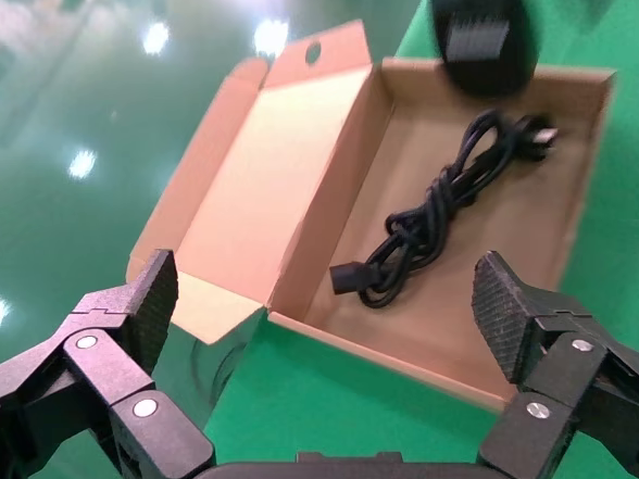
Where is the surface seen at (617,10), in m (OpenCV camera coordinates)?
(0.259, -0.200, 0.422)

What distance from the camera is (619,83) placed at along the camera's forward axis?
397 millimetres

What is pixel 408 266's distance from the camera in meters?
0.36

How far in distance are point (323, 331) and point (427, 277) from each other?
0.300 ft

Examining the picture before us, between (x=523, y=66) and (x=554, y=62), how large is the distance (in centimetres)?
17.1

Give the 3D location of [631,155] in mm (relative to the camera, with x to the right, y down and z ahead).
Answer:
(238, -64, 371)

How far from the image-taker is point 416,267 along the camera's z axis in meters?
0.37

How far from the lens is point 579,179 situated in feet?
1.14

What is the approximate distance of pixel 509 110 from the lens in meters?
0.38

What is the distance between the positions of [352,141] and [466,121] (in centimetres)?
9.7

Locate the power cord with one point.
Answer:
(438,209)

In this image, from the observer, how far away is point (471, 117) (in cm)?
40.1

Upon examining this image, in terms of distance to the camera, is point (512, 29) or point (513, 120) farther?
point (513, 120)

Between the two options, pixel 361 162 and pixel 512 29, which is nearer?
pixel 512 29

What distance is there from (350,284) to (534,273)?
0.13 metres

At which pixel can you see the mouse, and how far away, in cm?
[486, 42], 27.8 cm

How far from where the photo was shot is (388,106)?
1.410 feet

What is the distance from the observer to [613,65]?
40.4cm
